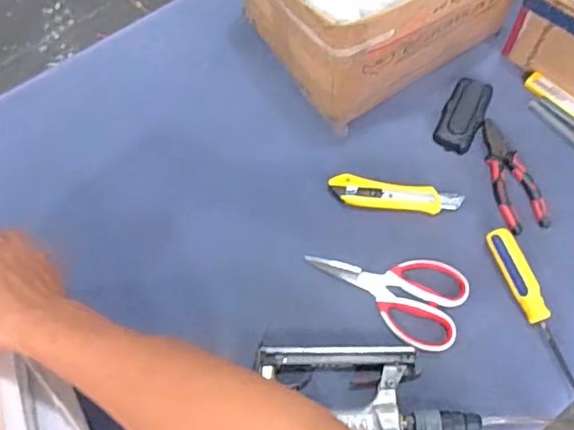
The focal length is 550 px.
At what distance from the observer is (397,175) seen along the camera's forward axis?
2.297ft

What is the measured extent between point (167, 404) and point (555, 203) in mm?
542

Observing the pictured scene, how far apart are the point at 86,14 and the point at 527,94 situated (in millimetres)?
1535

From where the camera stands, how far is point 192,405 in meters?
0.32

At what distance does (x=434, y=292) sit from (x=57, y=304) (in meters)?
0.41

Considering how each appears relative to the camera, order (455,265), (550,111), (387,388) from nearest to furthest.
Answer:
(387,388), (455,265), (550,111)

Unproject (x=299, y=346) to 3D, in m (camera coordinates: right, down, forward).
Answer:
(0.015, 0.149, 0.626)

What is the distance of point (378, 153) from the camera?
713mm

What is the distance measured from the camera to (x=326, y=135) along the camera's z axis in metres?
0.73

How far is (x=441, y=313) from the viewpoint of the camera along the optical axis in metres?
0.63

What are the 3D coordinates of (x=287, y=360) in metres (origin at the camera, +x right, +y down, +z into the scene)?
(0.002, 0.161, 0.608)

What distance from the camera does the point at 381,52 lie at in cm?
62.3

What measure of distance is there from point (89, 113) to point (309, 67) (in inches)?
12.83

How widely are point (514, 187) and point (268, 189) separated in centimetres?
31.2

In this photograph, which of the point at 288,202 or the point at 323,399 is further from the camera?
the point at 288,202

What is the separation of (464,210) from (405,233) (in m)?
0.08

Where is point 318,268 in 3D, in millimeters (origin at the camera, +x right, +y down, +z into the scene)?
(39, 64, 662)

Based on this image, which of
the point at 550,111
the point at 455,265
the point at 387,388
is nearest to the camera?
the point at 387,388

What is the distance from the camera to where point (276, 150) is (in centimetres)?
73.2

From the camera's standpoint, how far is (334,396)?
598 millimetres

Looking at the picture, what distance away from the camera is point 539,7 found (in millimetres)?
656

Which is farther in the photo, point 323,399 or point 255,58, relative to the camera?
point 255,58

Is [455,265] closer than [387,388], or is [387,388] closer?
[387,388]
